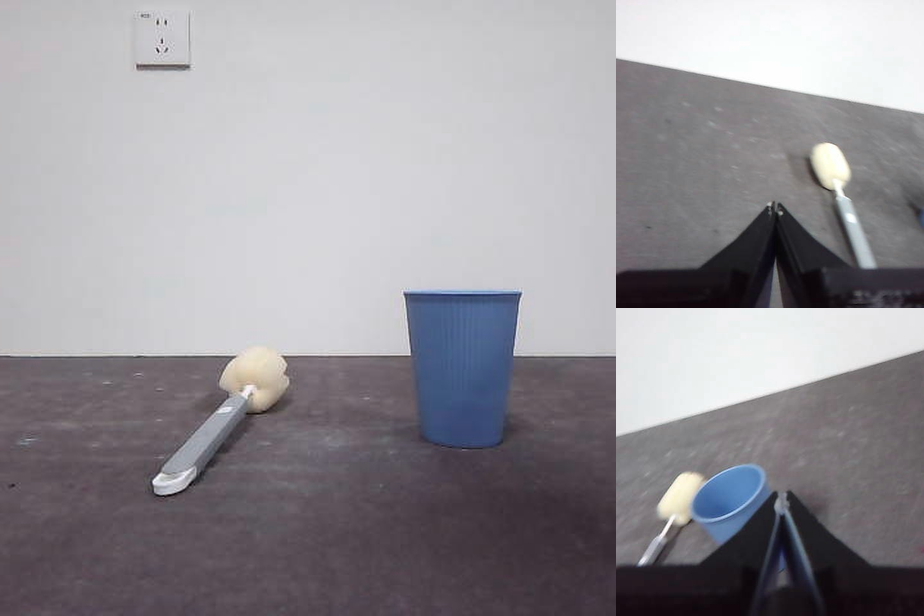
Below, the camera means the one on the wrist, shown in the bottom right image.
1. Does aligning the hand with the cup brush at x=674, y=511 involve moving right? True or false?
false
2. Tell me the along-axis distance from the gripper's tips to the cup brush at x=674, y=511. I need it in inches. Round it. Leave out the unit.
12
